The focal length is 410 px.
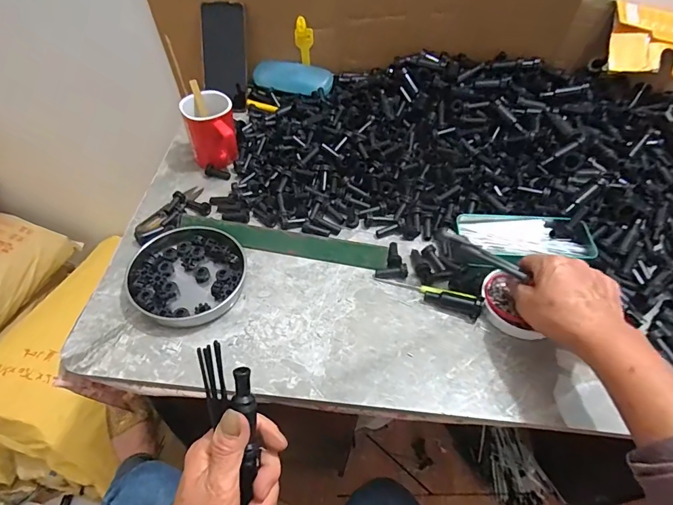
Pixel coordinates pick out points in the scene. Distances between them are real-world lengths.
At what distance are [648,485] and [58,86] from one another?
1850 mm

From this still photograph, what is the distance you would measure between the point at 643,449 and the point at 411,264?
284mm

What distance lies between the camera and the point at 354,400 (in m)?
0.408

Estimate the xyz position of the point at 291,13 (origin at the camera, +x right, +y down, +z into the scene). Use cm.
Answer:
(-8.2, -40.8, 73.0)

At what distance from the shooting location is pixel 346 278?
1.668ft

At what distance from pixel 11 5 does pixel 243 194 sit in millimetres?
1302

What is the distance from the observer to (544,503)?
3.433 ft

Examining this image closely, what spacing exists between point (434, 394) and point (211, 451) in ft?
0.756

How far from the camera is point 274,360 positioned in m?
0.430

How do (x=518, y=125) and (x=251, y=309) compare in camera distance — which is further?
(x=518, y=125)

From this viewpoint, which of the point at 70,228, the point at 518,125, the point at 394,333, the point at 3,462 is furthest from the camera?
the point at 70,228

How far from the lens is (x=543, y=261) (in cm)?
41.9

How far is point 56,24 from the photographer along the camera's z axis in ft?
4.458

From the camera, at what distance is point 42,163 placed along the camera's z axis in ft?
5.069

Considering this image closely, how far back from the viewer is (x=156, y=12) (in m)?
0.742

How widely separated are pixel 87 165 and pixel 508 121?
167.2 cm

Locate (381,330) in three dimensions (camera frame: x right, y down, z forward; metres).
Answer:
(0.049, 0.089, 0.463)

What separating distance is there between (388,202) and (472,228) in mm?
114

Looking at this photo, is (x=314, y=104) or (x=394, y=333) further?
(x=314, y=104)

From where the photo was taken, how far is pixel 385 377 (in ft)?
1.398

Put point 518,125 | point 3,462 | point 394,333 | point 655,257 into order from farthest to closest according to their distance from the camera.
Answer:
point 3,462 > point 518,125 > point 655,257 > point 394,333

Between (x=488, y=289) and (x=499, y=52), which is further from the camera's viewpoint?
(x=499, y=52)

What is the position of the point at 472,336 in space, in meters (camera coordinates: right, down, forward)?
(0.148, 0.095, 0.465)
